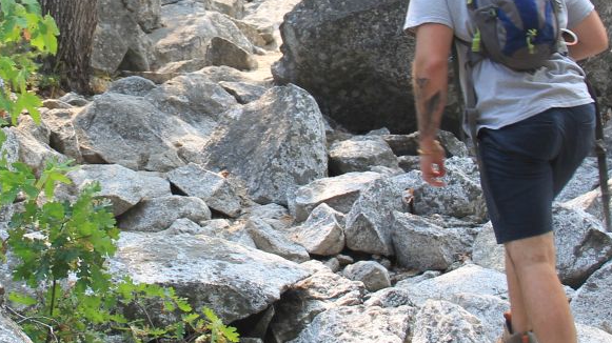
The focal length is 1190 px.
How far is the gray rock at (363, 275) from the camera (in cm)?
505.1
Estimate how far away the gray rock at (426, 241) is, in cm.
543.0
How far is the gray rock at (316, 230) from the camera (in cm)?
555.5
